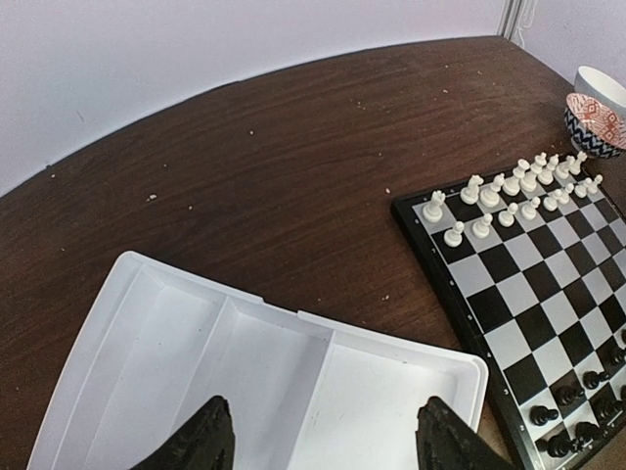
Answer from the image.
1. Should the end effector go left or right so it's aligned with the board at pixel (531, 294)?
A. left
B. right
B
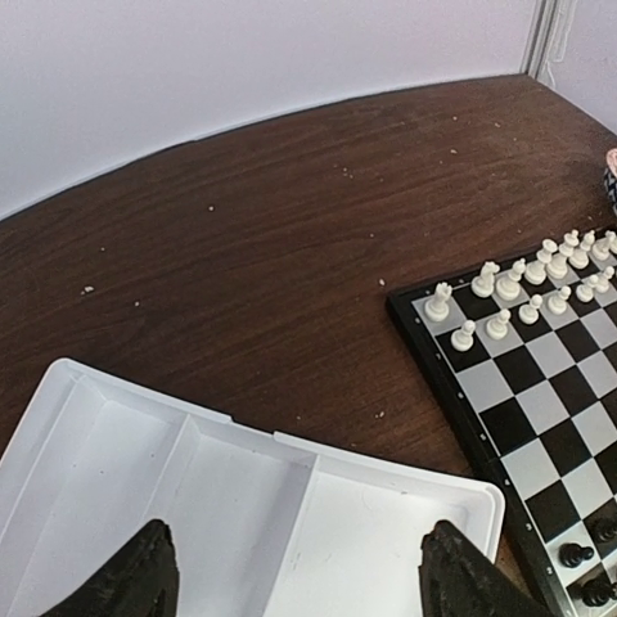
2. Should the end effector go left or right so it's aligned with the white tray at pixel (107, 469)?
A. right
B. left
B
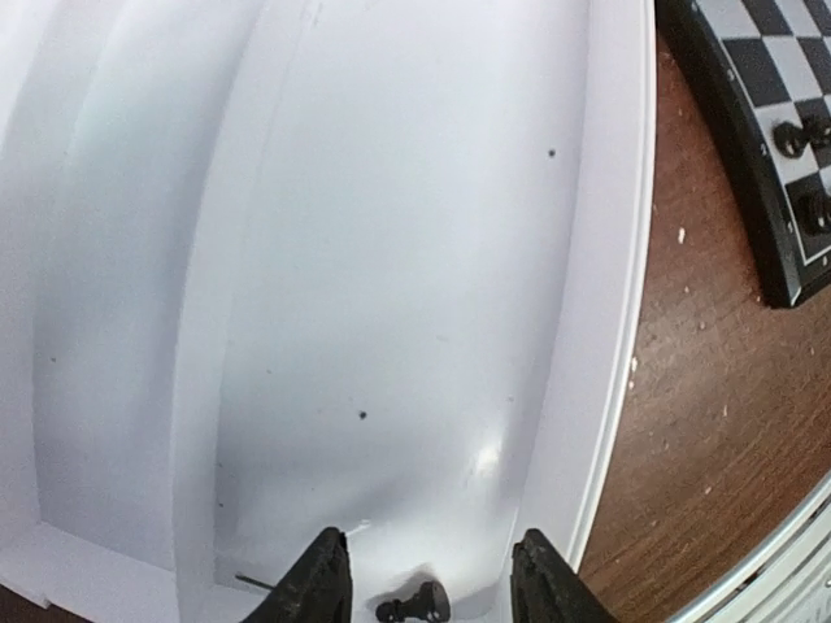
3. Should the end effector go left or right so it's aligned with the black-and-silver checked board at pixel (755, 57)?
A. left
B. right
B
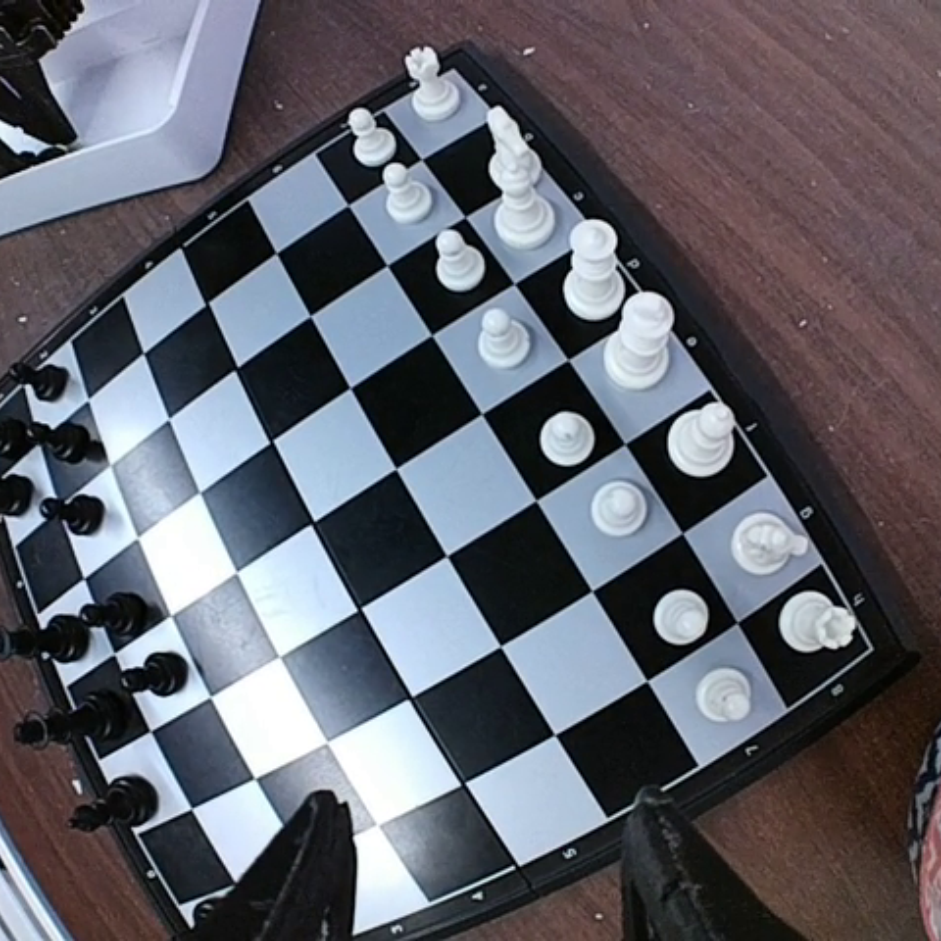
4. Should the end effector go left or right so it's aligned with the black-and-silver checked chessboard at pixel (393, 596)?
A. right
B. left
B
